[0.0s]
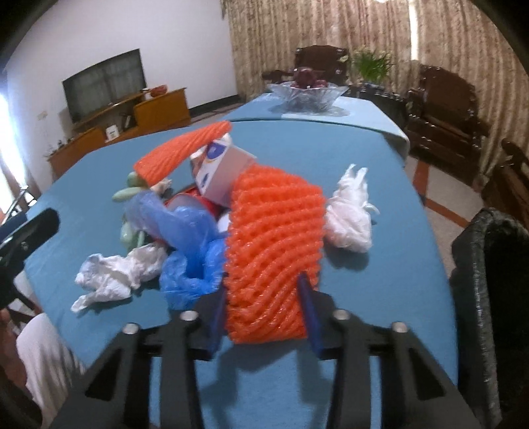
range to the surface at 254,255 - 10.6 cm
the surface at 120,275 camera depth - 15.1 cm
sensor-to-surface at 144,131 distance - 211.5 cm
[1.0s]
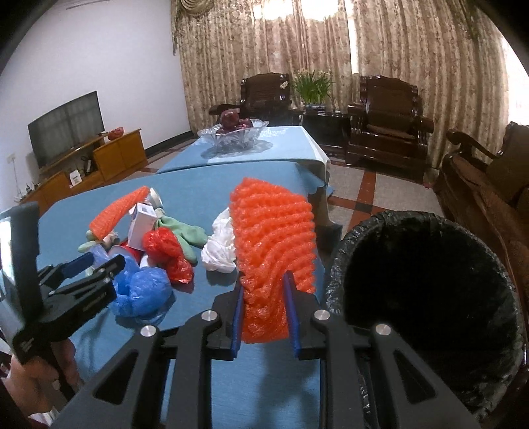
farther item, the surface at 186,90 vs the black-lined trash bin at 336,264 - the surface at 186,90
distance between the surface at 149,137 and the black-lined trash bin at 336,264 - 369.9 cm
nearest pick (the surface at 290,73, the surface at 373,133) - the surface at 373,133
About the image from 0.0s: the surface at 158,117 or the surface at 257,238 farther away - the surface at 158,117
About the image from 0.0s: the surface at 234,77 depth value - 312.3 cm
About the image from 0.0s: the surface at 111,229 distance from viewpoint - 23.8 cm
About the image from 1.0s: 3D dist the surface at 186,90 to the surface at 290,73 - 216.5 cm
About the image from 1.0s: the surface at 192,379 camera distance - 4.4 cm
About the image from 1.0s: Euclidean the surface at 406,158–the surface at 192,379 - 200.3 cm
